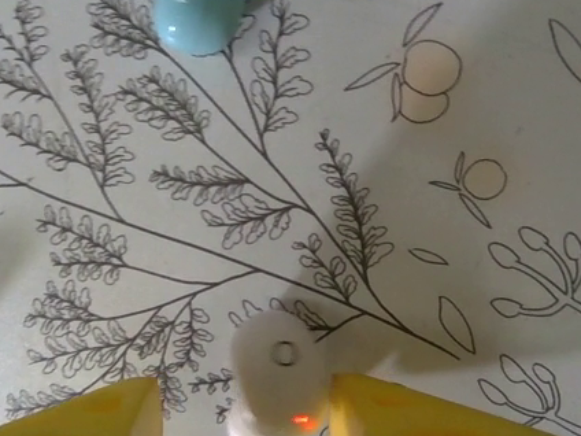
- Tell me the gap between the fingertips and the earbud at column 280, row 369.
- 0.010 meters
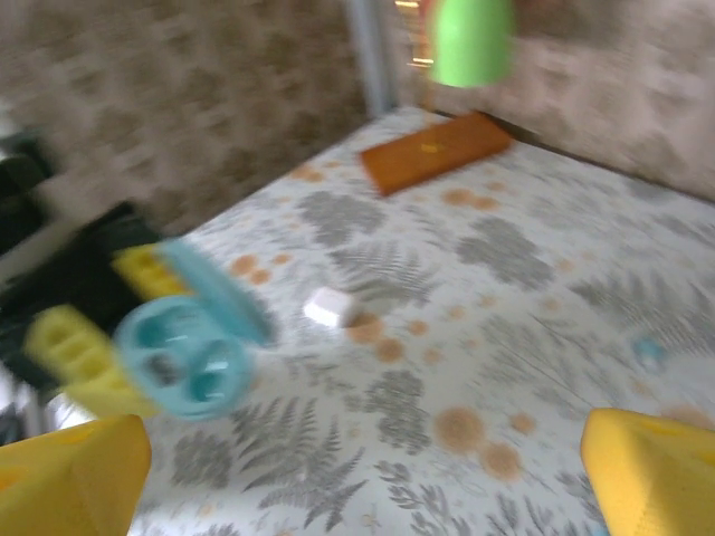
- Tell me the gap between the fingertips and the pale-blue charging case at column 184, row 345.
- 0.107 meters
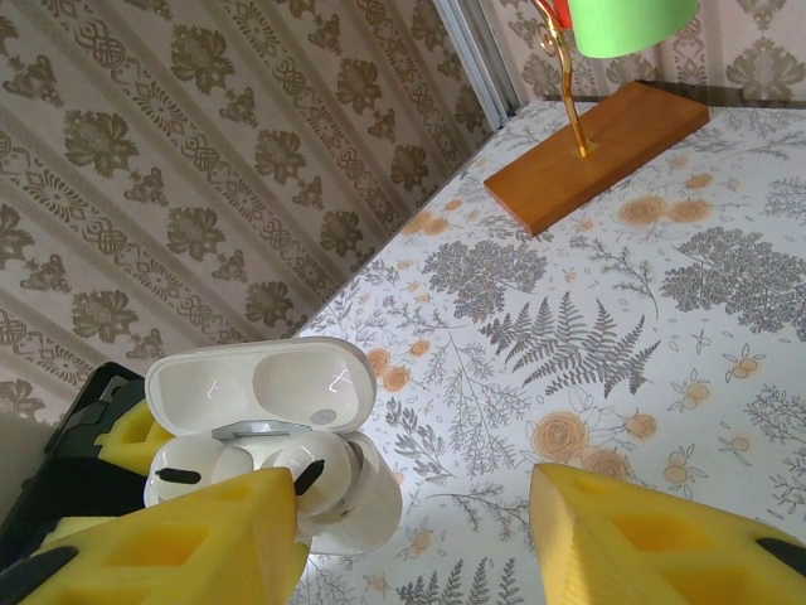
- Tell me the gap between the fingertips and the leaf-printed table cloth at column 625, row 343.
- 0.341 meters
